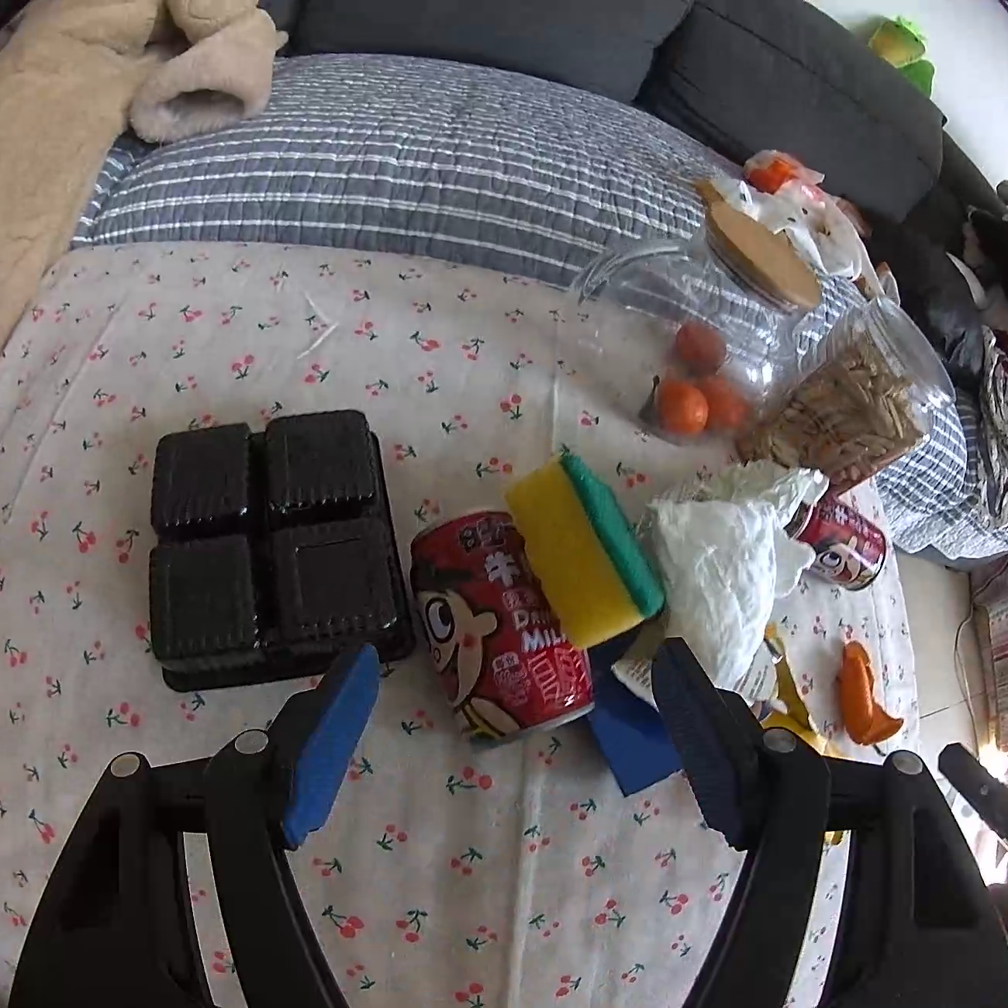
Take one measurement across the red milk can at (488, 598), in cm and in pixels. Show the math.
True size ~ 8.1 cm
Endpoints: (460, 515), (534, 728)
Size in the image = sqrt((534 - 460)**2 + (728 - 515)**2) = 225 px
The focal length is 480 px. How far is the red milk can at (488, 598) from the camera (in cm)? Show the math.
Distance = focal length * true size / size in the image = 480 * 8.1 / 225 = 17.3 cm
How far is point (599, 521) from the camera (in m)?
0.149
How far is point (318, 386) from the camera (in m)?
0.234
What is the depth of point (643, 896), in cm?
17.1
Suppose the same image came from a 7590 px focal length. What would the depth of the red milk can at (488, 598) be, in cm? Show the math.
Distance = focal length * true size / size in the image = 7590 * 8.1 / 225 = 273.2 cm
